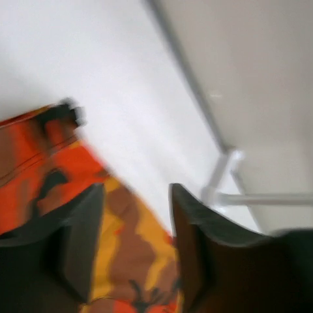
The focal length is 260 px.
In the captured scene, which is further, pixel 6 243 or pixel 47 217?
pixel 47 217

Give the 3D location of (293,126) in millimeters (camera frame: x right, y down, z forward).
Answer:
(318, -69, 605)

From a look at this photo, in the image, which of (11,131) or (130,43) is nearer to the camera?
(11,131)

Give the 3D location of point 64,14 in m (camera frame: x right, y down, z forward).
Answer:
(-0.134, -0.207, 0.366)

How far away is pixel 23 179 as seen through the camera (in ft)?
0.764

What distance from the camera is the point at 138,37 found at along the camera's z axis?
0.491m

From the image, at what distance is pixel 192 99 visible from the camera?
60.9 cm

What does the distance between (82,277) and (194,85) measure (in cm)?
58.6

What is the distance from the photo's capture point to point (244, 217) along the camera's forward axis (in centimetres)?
73.3

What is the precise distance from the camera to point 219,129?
2.260 feet

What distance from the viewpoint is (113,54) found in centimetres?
43.1

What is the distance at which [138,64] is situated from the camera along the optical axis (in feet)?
1.559

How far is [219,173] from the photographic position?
63.1 centimetres

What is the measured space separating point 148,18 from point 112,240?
44.6 centimetres

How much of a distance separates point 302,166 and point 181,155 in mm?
346

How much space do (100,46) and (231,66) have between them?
308 millimetres

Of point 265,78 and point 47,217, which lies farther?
point 265,78
